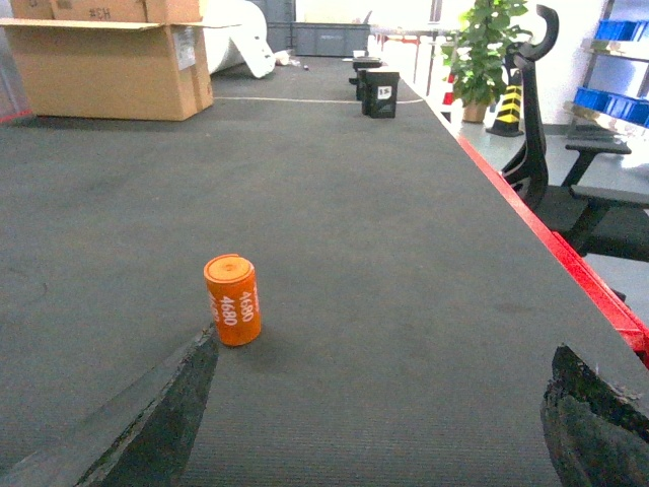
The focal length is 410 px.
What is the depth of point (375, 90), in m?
1.189
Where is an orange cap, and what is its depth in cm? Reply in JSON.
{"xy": [231, 298], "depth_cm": 36.8}
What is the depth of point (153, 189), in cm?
74.3
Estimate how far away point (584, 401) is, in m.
0.084
